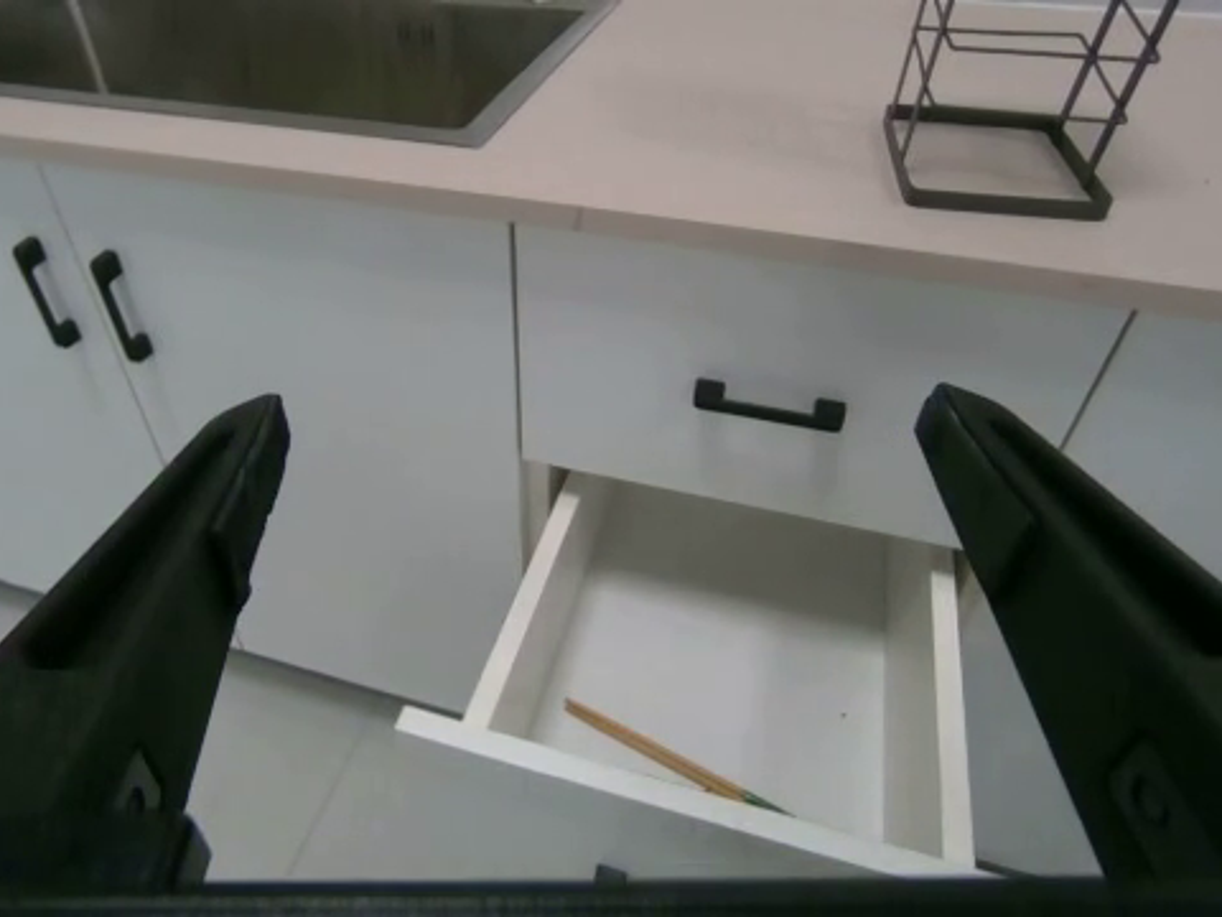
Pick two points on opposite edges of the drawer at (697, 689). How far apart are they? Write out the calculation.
True size ≈ 32.6 cm
Edge pixels: (494, 650), (964, 741)
Size in the image = √((964 − 494)² + (741 − 650)²) = 479 px
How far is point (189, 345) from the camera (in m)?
0.713
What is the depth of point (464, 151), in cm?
58.1
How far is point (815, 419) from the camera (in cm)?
56.4
